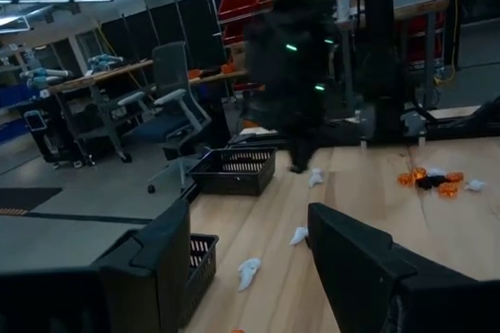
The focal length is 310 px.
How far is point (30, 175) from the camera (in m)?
3.900
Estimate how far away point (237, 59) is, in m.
2.701
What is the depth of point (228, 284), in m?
0.382
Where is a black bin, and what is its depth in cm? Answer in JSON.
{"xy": [242, 176], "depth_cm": 54.9}
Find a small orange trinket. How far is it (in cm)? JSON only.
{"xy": [404, 178], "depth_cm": 49.6}
